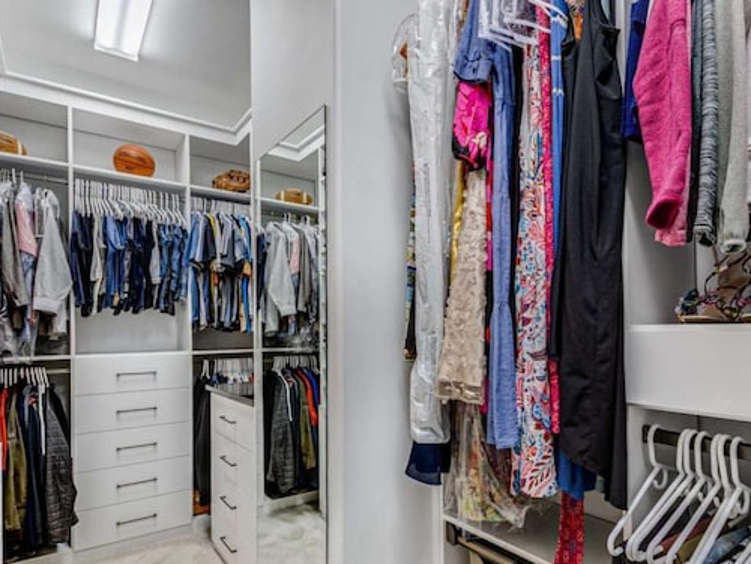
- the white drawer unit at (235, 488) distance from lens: 278 cm
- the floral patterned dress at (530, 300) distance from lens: 140 cm
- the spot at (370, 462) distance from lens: 176 cm
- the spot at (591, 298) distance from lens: 128 cm
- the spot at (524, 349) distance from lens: 140 cm
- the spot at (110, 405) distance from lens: 318 cm
